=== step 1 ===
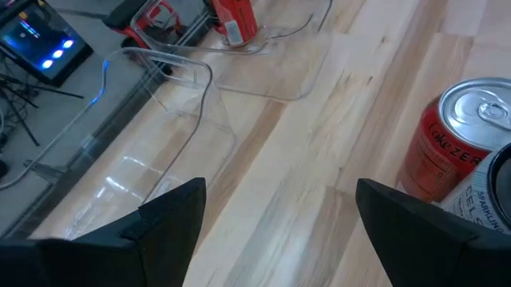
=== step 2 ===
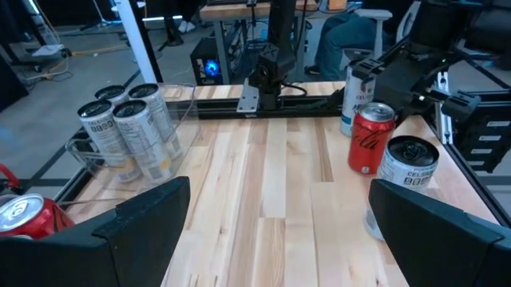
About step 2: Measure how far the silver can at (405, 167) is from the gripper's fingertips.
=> 237 mm in a straight line.
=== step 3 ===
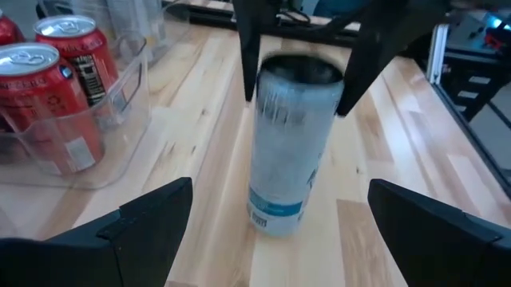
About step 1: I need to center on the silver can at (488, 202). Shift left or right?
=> I'm going with right.
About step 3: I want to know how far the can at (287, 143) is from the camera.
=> Its depth is about 173 mm.
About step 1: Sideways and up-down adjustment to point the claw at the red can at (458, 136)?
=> Go 104 mm right and 10 mm up.
